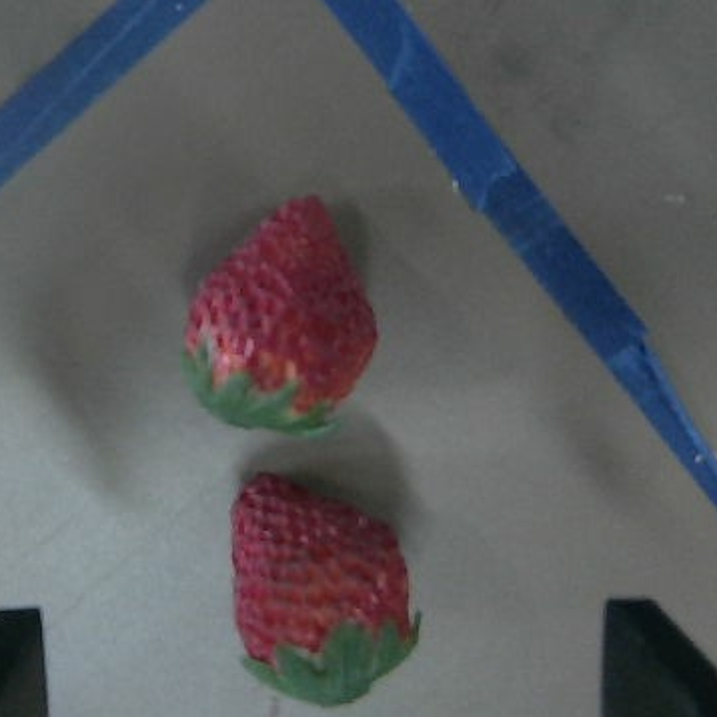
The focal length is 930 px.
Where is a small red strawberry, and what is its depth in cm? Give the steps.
Position in the image: (327, 627)
Edge pixels: (322, 497), (331, 703)
Apparent span = √((331 - 322)² + (703 - 497)²) = 206 px
Physical span ≈ 3.3 cm
Distance = focal length × physical span / apparent span = 930 × 3.3 / 206 = 14.9 cm
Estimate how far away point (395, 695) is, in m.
0.185
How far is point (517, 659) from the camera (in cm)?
18.4
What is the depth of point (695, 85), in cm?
16.3
